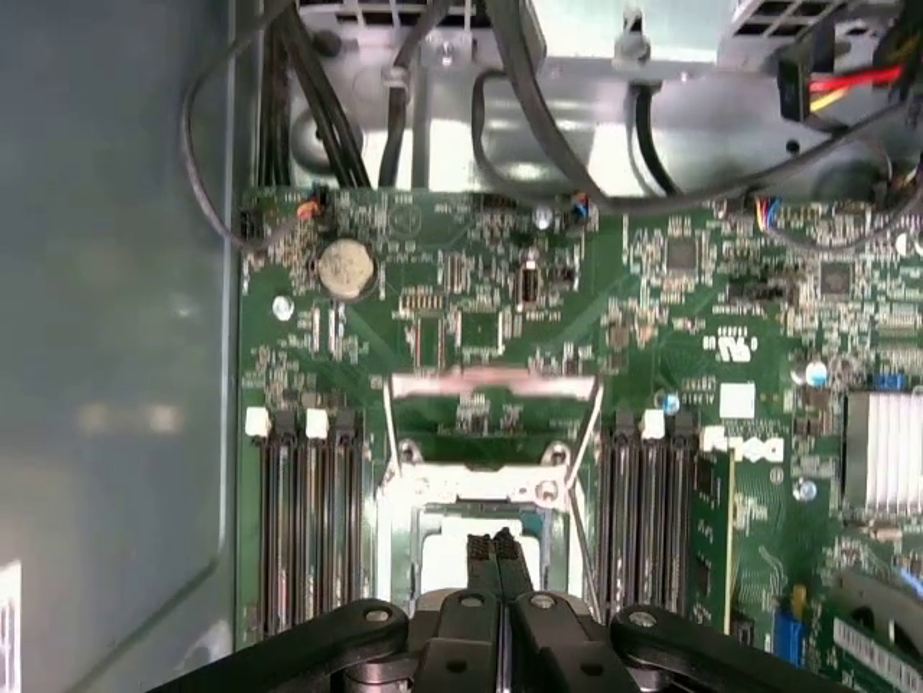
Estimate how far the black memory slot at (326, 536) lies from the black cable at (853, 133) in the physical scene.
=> 22.9 centimetres or so.
